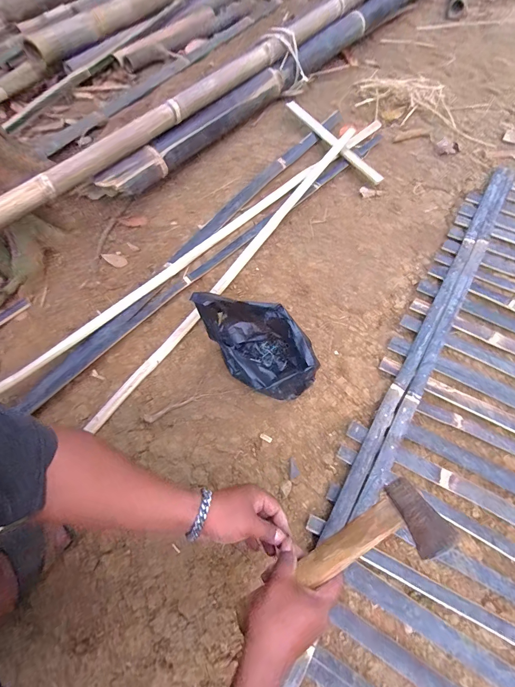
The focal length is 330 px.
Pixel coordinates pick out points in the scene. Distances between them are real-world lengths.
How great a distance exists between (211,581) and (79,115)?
4.683ft

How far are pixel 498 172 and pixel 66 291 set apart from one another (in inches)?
45.45

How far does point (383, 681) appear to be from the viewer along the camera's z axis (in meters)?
0.464

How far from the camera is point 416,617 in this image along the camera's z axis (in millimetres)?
489

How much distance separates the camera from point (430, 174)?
913 millimetres

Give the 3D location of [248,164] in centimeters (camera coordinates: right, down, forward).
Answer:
(-2.6, -51.1, 94.4)

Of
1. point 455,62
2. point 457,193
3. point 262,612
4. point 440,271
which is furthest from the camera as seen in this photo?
point 455,62

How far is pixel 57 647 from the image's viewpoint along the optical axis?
0.484 meters

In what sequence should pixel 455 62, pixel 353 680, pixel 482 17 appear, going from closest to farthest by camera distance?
pixel 353 680, pixel 455 62, pixel 482 17

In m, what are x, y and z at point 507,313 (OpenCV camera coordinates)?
(0.543, -0.065, 0.718)

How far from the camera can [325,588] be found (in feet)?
1.245

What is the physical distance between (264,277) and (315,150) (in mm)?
455

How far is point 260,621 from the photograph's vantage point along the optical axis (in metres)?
0.353

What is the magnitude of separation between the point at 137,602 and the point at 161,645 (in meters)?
0.067

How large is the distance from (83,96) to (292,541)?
155.6 centimetres

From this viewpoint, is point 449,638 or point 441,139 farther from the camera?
point 441,139

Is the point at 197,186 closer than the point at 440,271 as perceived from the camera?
No

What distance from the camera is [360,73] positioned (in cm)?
110.4

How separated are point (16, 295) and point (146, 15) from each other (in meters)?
1.282

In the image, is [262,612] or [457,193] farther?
[457,193]

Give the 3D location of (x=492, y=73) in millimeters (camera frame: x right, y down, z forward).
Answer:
(796, -916, 1121)

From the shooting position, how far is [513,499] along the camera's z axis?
556mm

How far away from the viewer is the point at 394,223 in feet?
2.785
